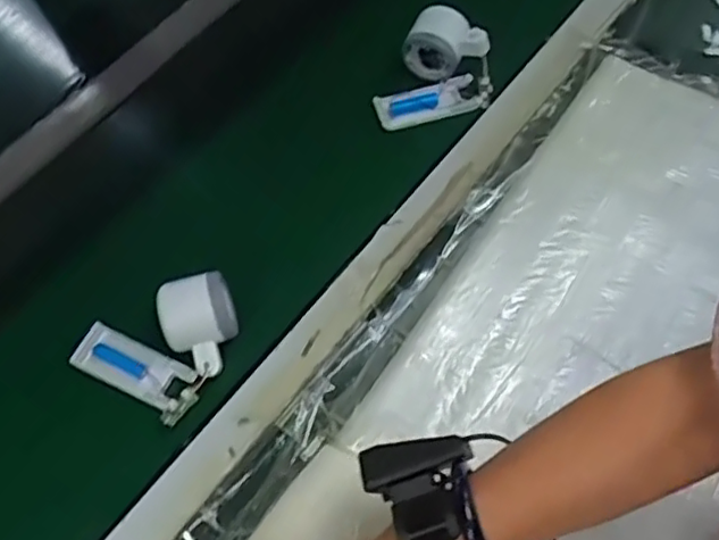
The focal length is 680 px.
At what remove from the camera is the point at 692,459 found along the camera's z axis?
377 mm

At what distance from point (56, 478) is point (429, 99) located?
0.59 meters

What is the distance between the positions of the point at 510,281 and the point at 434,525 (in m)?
0.27

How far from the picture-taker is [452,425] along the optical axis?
56.1cm

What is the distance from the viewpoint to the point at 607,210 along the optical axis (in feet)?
2.06

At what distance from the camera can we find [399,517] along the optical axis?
0.40 meters

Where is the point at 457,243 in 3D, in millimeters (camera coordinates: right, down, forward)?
(91, -24, 630)

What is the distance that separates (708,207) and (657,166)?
6.0cm

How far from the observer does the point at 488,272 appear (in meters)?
0.61

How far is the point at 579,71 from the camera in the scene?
2.293 feet

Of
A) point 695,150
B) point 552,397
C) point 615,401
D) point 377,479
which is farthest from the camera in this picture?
point 695,150

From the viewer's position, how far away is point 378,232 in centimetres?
63.9

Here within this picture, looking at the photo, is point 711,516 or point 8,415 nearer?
point 711,516

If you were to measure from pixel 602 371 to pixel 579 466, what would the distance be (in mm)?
224

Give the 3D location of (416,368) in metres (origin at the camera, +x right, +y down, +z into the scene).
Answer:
(0.048, 0.084, 0.577)

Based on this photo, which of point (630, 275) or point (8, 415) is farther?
point (8, 415)

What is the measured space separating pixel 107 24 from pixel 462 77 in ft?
1.55

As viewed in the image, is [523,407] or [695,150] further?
[695,150]

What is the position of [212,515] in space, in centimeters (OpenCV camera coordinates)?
(-11.4, 19.2, 53.7)

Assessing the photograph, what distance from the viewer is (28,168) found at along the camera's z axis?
2.448 feet

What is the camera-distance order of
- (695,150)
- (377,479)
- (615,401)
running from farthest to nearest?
(695,150) > (377,479) > (615,401)

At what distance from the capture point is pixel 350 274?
0.63m

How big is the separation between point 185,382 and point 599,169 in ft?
1.38
